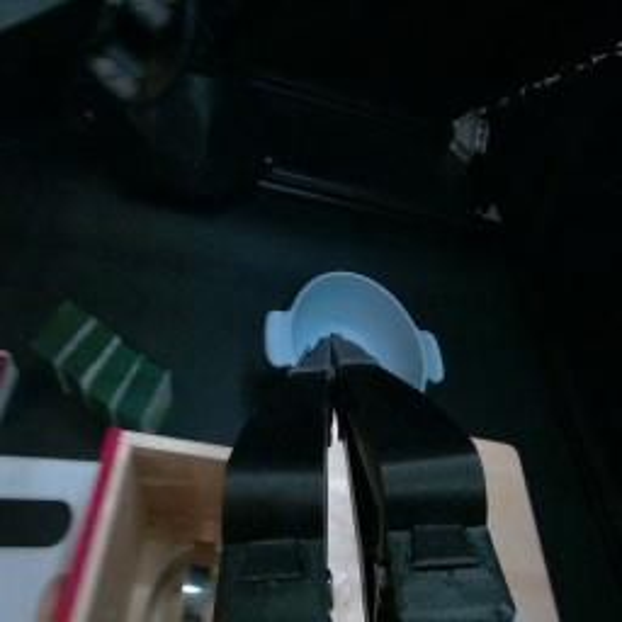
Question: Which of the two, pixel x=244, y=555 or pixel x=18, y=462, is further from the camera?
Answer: pixel x=18, y=462

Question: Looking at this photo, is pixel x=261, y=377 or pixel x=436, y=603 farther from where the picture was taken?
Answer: pixel x=261, y=377

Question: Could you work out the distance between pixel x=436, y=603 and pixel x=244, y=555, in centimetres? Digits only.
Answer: 3.4

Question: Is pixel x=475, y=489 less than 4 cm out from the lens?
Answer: no

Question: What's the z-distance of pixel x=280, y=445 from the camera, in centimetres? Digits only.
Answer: 7.8

